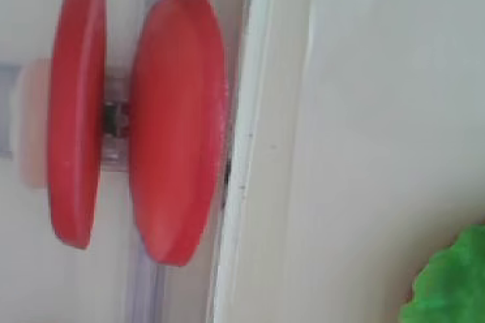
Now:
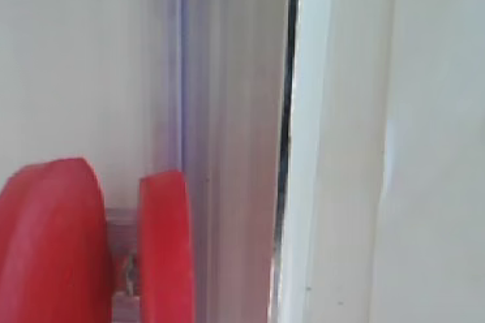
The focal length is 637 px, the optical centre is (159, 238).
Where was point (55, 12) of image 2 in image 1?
out of view
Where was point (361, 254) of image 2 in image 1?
[289, 108]
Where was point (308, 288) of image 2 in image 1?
[250, 135]
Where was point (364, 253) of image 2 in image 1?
[291, 107]
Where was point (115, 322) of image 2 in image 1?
[102, 159]
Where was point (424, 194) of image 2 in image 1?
[334, 62]
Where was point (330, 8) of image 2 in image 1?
out of view
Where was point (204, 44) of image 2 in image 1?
out of view
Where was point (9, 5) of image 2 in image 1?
out of view
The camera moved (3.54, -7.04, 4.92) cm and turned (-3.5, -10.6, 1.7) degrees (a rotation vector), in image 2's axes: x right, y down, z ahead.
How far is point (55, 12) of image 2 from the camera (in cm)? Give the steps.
Match in image 1: out of view, so can't triangulate
Depth by eye ≈ 16.8 cm
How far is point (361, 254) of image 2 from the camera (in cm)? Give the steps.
Match in image 1: (289, 108)
Lens distortion: small
With the camera's turn undone = (289, 108) rotated by (3.5, 10.6, -1.7) degrees = (416, 52)
Shift in y = 52 − 254 = -202 px
Pixels from centre = 52 − 238 = -186 px
Depth = (focal length × move down − pixels from centre × move ahead) / shift = (637 × (-7.04) − (-186) × 4.92) / (-202) = (-4484.48 − (-915.12)) / (-202) = -3569.36 / (-202) = 17.7 cm
